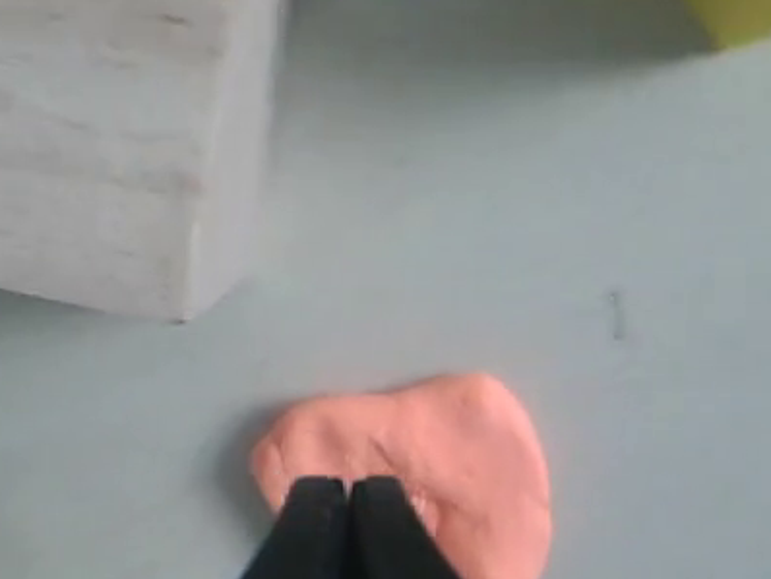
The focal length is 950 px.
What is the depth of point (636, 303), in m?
0.200
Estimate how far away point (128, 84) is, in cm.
13.9
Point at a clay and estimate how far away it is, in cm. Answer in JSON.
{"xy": [456, 436], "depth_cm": 20.3}
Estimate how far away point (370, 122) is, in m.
0.199
